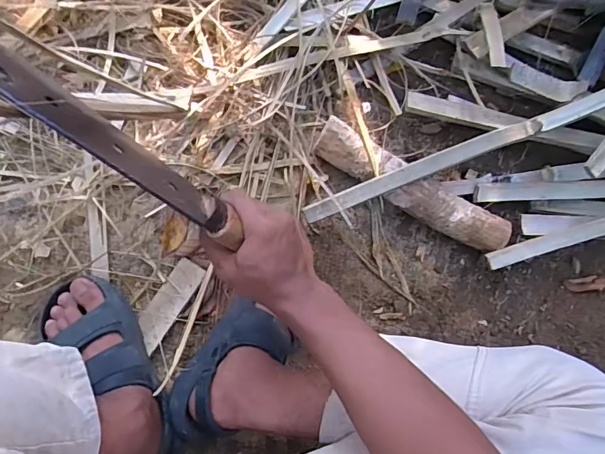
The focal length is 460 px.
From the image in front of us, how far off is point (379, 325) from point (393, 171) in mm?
234

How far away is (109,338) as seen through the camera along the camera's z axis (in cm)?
55.3

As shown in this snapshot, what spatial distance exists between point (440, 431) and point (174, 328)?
1.329 ft

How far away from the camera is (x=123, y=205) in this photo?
63.1 cm

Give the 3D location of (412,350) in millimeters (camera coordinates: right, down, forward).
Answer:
(123, 139, 511)

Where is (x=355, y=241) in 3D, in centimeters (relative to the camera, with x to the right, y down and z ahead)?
(8.1, 2.2, 69.3)

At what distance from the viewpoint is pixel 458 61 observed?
0.744 m

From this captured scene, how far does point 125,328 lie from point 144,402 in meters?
0.101

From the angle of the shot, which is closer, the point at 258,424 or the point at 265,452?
the point at 258,424

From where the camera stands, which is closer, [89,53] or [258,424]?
[258,424]

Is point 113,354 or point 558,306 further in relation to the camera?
point 558,306

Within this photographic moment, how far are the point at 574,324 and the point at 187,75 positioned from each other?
0.729 m

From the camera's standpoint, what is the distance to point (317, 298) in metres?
0.421

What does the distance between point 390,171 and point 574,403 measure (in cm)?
36.2

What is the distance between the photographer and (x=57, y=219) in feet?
2.009

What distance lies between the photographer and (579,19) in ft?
2.469

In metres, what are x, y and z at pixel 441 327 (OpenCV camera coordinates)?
(0.215, 0.154, 0.698)

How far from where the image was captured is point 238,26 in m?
0.680

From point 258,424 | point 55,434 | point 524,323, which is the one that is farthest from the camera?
point 524,323

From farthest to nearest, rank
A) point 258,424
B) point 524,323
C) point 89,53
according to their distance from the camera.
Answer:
point 524,323, point 89,53, point 258,424

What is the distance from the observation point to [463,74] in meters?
0.701

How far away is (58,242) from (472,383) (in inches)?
21.32

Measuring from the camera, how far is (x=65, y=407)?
42.0cm
